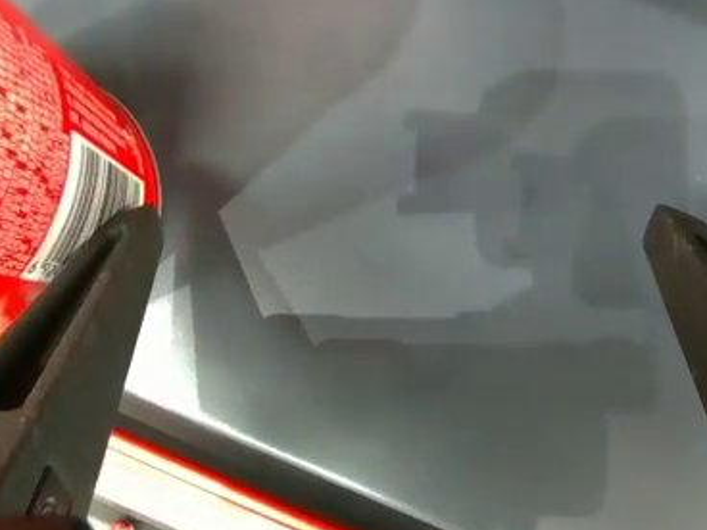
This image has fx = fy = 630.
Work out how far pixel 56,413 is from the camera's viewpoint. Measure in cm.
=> about 8.2 centimeters
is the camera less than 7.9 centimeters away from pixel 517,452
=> no
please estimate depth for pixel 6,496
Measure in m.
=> about 0.068 meters
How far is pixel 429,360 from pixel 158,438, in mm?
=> about 64 millimeters
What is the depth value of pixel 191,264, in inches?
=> about 5.8 inches
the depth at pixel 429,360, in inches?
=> about 5.7 inches
